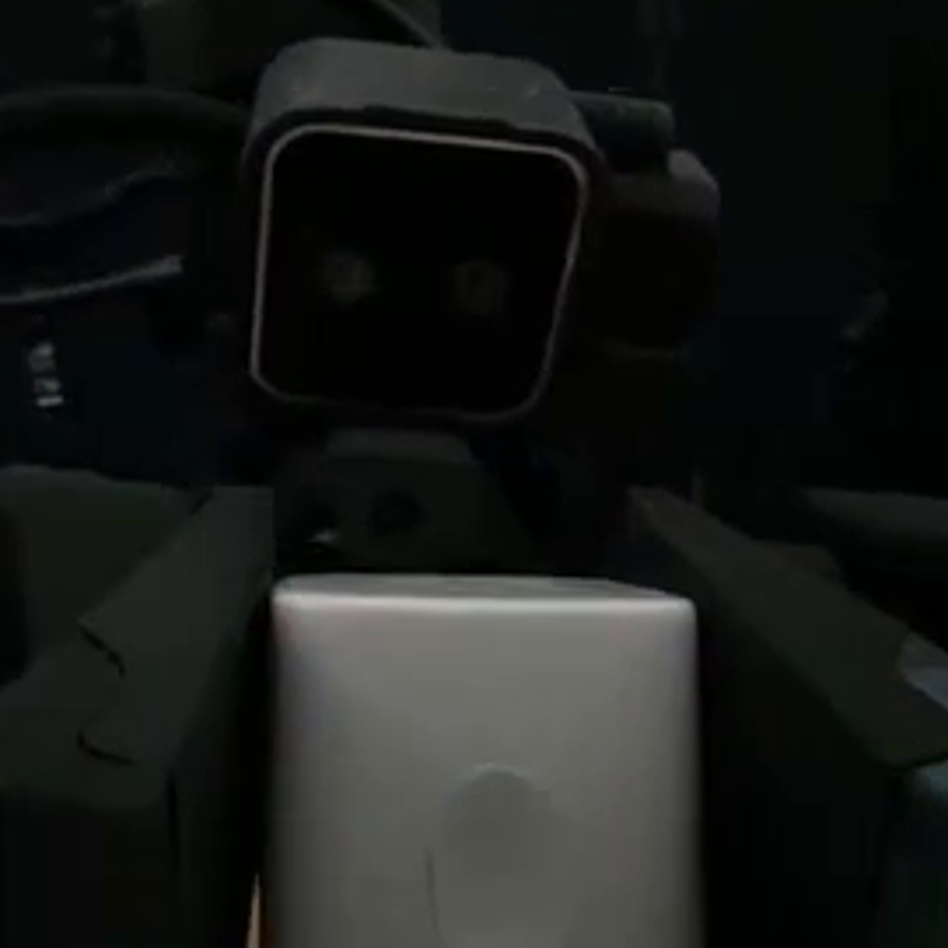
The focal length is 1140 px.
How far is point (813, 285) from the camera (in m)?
0.60
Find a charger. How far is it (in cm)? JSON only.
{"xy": [484, 771], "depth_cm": 7.7}
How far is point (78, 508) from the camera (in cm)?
13.5
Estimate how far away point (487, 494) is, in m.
0.16
